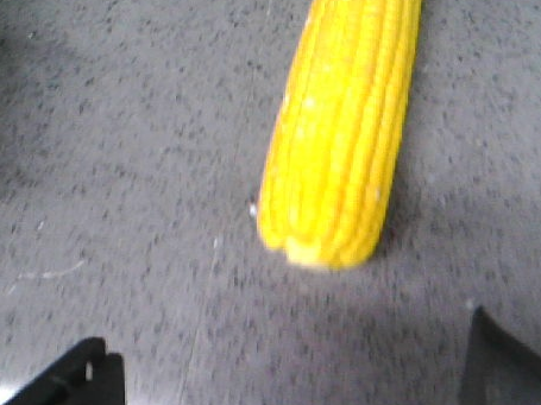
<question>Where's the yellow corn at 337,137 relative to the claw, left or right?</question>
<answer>Right.</answer>
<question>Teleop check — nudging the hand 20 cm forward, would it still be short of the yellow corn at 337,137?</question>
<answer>No.</answer>
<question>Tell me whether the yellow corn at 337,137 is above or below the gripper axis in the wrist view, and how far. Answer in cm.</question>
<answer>Up: 2.1 cm.</answer>
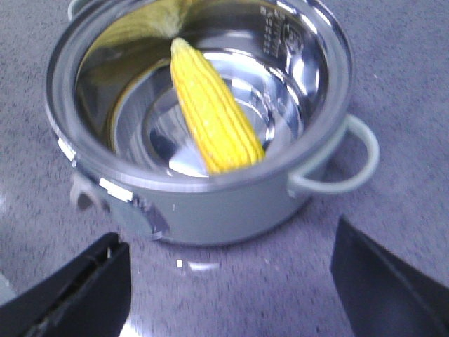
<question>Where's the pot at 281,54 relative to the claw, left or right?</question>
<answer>Right.</answer>
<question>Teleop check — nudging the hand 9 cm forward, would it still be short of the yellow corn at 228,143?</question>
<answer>Yes.</answer>
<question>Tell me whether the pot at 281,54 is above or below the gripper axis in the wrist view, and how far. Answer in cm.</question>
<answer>Up: 4.9 cm.</answer>
